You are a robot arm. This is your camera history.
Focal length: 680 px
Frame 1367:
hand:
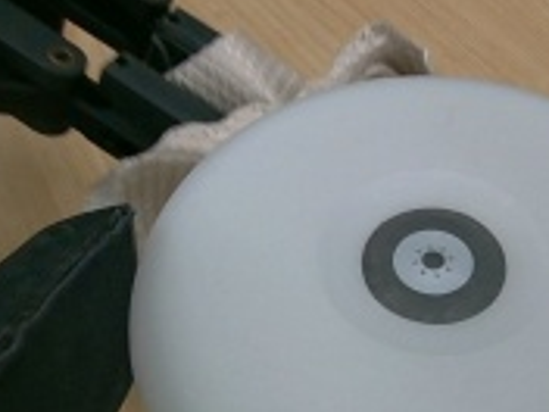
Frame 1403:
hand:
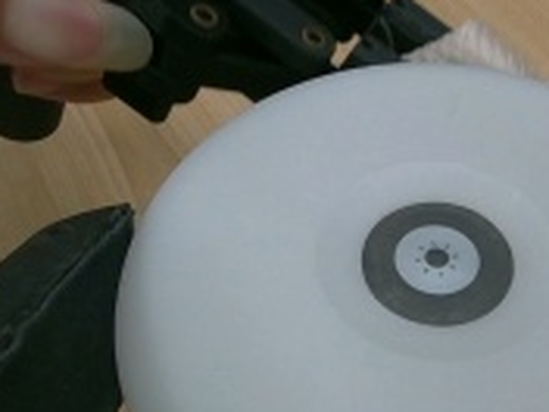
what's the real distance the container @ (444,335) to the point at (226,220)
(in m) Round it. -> 0.03 metres
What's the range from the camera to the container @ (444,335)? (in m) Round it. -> 0.07 metres
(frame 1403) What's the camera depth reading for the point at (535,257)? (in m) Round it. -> 0.07 metres
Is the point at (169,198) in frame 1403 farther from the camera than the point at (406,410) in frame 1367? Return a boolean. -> True
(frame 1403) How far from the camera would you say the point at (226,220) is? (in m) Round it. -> 0.08 metres
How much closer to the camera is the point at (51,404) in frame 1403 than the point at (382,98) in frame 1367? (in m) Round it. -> 0.02 metres
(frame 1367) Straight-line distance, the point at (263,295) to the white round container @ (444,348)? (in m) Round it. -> 0.02 metres
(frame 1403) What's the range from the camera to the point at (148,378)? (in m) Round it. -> 0.08 metres
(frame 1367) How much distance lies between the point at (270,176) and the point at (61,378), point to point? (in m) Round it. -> 0.03 metres
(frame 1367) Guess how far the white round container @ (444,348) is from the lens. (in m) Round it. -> 0.07 metres
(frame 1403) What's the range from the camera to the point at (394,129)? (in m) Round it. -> 0.09 metres
